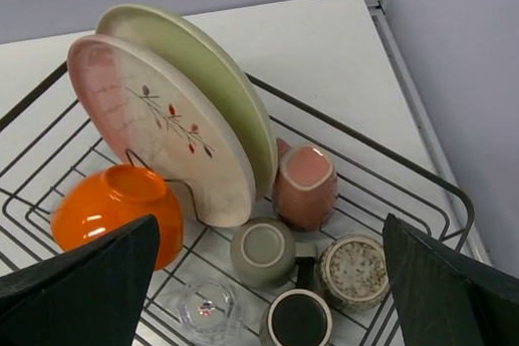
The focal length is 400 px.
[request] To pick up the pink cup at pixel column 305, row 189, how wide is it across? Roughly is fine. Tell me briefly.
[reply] Somewhere near 0.06m.
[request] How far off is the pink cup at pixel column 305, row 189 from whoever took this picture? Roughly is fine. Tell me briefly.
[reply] Approximately 0.33m.
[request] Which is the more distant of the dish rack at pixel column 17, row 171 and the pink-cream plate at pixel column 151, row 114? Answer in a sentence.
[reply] It would be the dish rack.
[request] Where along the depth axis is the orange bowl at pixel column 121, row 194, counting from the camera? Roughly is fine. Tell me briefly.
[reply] Roughly 0.32m from the viewpoint.
